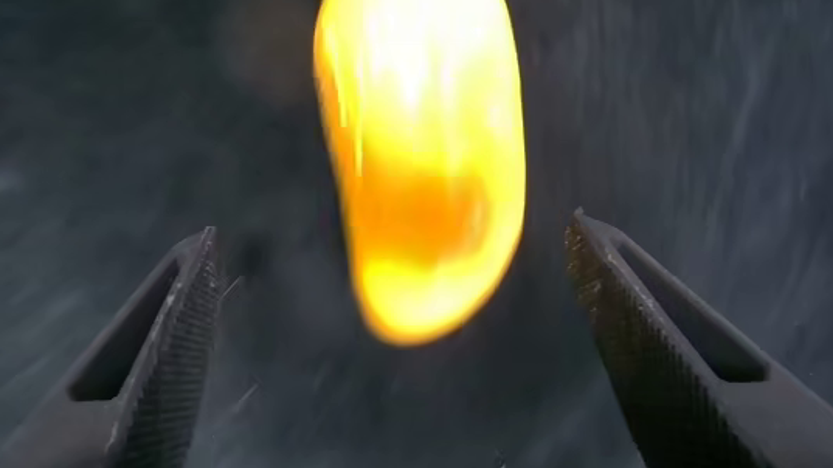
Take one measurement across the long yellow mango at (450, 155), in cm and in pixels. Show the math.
True size ≈ 5.6 cm
Opposite edges: (333, 165), (523, 150)
Size in pixels = √((523 - 333)² + (165 - 150)²) = 191 px
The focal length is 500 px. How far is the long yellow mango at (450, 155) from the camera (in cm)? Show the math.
Distance = focal length × true size / size in pixels = 500 × 5.6 / 191 = 14.7 cm
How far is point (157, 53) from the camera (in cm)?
14.4
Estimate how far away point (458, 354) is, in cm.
19.9
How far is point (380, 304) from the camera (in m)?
0.152
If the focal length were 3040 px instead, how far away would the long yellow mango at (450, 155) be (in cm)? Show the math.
Distance = focal length × true size / size in pixels = 3040 × 5.6 / 191 = 89.1 cm
